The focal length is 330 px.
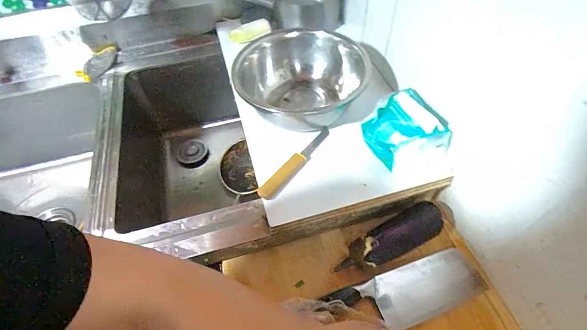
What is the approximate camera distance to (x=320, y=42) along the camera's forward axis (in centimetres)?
61.0

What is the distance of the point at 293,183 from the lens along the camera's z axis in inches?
20.56

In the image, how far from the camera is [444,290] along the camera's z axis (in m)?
0.486

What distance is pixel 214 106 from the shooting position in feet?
3.011

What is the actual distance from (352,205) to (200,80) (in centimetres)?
56.5

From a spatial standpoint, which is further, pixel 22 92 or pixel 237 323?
pixel 22 92

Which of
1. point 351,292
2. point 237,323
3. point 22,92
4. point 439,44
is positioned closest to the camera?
point 237,323

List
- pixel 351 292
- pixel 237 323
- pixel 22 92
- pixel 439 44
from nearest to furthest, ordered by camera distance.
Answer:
pixel 237 323, pixel 351 292, pixel 439 44, pixel 22 92

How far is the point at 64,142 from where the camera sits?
34.56 inches

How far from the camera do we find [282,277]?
51.4 cm

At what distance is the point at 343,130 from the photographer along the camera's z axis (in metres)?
0.585

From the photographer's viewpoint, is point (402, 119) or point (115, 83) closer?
point (402, 119)

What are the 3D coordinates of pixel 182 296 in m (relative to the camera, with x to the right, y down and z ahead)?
(-0.086, 0.102, 0.251)

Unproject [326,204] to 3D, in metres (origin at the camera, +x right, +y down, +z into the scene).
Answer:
(0.050, 0.060, 0.488)

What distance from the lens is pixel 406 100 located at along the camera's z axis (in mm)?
516

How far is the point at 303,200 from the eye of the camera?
1.620 feet

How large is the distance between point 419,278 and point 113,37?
2.855ft

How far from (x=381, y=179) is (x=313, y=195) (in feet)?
0.360

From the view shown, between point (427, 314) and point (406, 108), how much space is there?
0.310 meters

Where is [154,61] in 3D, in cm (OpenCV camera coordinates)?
(-35.0, -26.1, 82.0)

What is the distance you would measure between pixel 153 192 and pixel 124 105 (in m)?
0.241

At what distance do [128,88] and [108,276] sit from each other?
71.3 centimetres

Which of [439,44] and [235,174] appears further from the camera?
[235,174]
